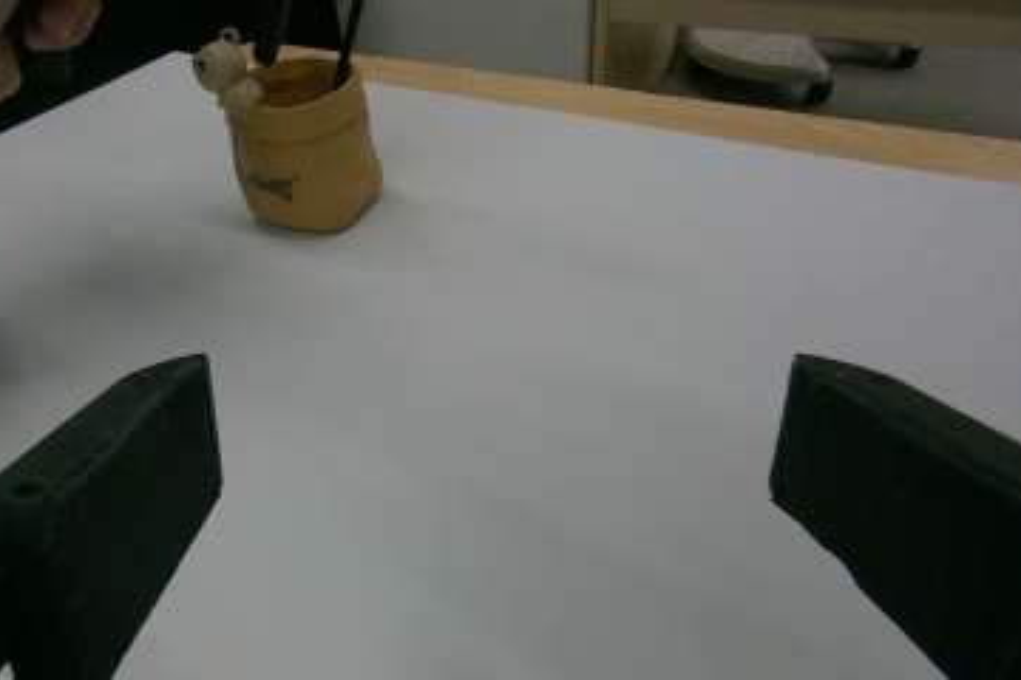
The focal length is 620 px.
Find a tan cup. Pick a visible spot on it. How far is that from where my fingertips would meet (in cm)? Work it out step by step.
Where the fingertips would meet: at (487, 386), depth ≈ 11.2 cm
Tan cup: at (307, 162), depth ≈ 32.4 cm
Ahead = object depth − fingertip depth = 32.4 − 11.2 = 21.2 cm
Right of the fingertips ≈ -7.7 cm
Down from the fingertips ≈ -10.2 cm
Total distance = √(ahead² + right² + down²) = √(21.2² + (-7.7)² + (-10.2)²) = 24.8 cm
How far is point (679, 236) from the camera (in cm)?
31.8
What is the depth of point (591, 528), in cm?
20.9
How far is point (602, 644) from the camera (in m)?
0.18
